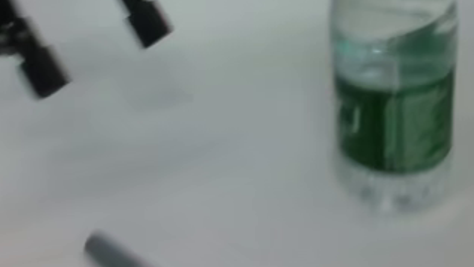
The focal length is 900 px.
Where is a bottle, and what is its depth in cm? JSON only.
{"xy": [394, 24], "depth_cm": 39.8}
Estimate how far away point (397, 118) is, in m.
0.421
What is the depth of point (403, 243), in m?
0.440
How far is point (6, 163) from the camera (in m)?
0.512
